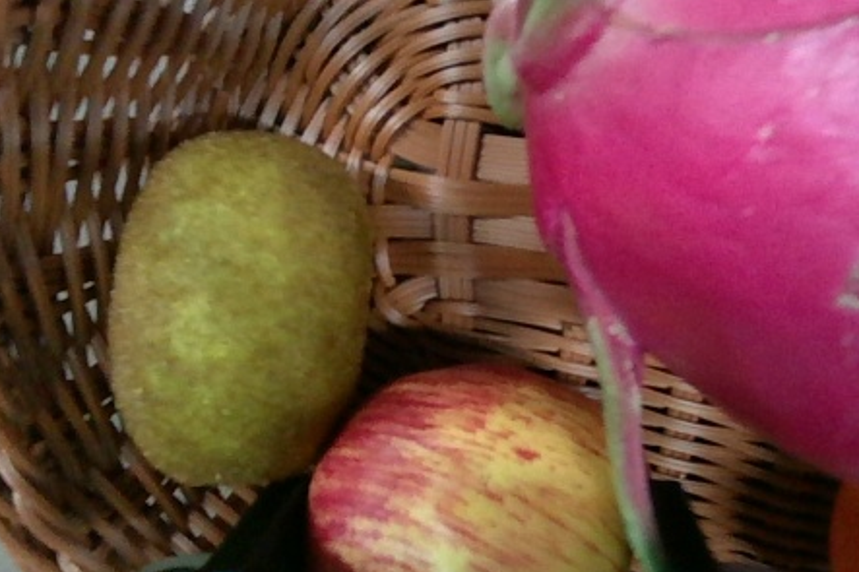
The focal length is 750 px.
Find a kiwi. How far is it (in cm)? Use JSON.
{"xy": [241, 307], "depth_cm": 12.0}
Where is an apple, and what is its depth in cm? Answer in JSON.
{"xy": [464, 538], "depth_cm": 12.3}
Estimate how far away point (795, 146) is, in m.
0.078
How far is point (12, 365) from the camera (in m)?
0.136
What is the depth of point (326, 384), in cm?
13.1
